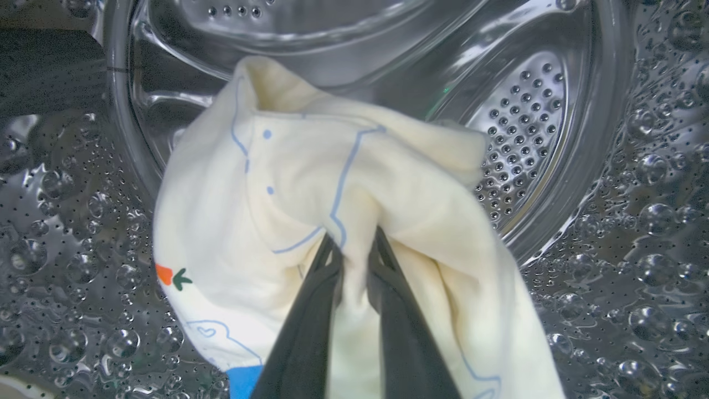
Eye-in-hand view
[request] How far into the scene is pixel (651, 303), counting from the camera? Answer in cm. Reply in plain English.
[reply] That's 28.4 centimetres.
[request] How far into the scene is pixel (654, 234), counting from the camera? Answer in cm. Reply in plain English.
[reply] That's 28.5 centimetres.
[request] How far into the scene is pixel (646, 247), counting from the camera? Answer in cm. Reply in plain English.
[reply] That's 28.5 centimetres.
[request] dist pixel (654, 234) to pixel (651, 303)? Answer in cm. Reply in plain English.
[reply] Estimated: 7.8 centimetres.
